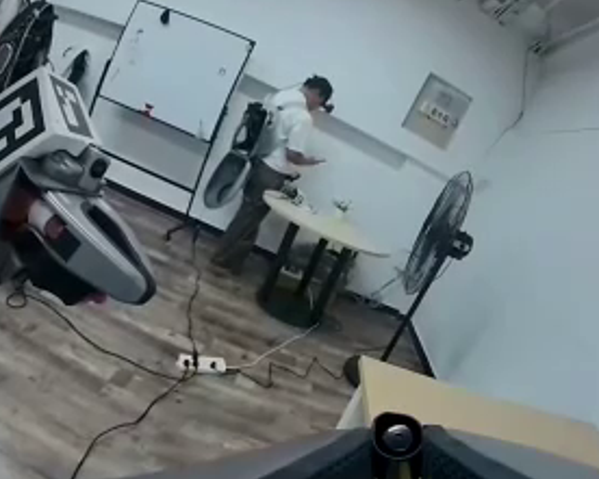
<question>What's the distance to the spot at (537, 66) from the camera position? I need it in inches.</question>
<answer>97.3 in</answer>
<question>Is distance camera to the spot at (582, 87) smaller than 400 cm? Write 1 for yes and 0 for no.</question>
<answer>1</answer>
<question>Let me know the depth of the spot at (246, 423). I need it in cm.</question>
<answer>136.5 cm</answer>
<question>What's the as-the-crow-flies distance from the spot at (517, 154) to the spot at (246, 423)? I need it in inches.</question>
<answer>108.6 in</answer>
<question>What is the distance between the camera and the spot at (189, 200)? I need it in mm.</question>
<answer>3093 mm</answer>
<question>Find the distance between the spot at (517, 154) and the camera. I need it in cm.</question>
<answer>232.0 cm</answer>
